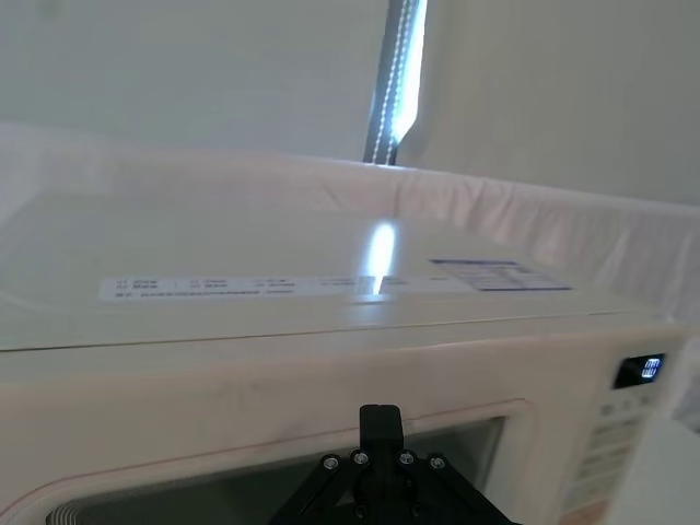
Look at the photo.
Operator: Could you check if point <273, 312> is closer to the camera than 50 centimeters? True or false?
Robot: true
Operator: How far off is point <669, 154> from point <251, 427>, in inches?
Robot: 51.5 inches
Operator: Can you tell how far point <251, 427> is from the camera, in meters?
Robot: 0.174 meters
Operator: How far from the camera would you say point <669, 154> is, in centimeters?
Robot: 110.4 centimeters
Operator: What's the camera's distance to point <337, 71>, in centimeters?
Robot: 72.4 centimeters
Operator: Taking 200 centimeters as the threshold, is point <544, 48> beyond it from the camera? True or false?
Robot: false
